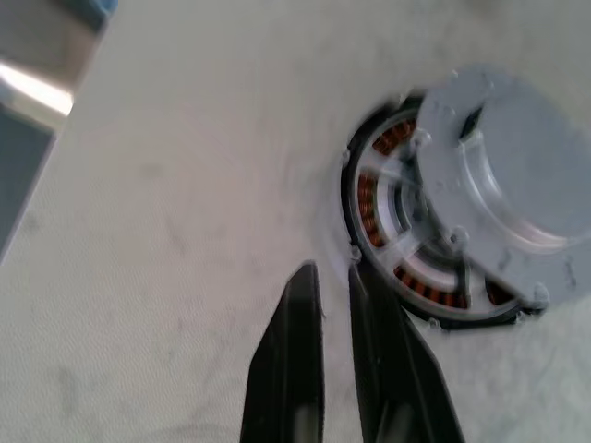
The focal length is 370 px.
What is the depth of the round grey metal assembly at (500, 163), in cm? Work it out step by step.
Physical size ~ 7.1 cm
Endpoints: (500, 71), (500, 285)
Size in pixels = 285 - 71 = 214 px
Distance from the camera = focal length * physical size / size in pixels = 370 * 7.1 / 214 = 12.3 cm
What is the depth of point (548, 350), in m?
0.158
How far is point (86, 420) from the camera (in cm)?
11.5
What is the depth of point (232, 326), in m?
0.133
